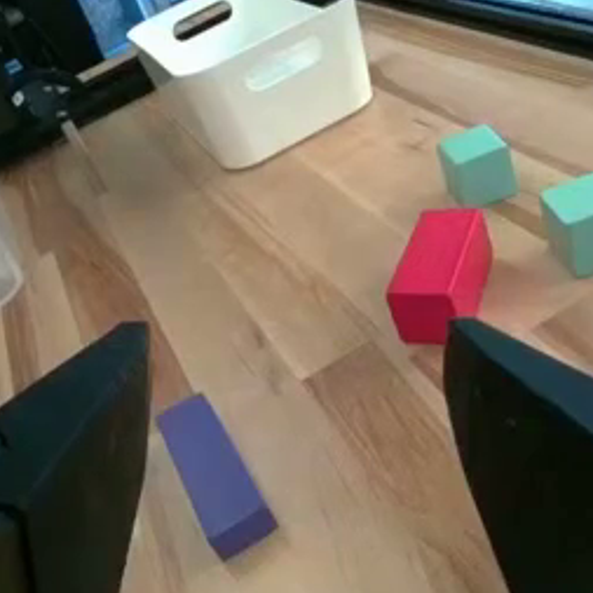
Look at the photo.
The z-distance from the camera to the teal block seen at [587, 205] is 323mm.
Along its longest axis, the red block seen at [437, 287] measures 65mm.
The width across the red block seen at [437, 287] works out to 40mm.
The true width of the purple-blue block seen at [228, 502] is 24mm.
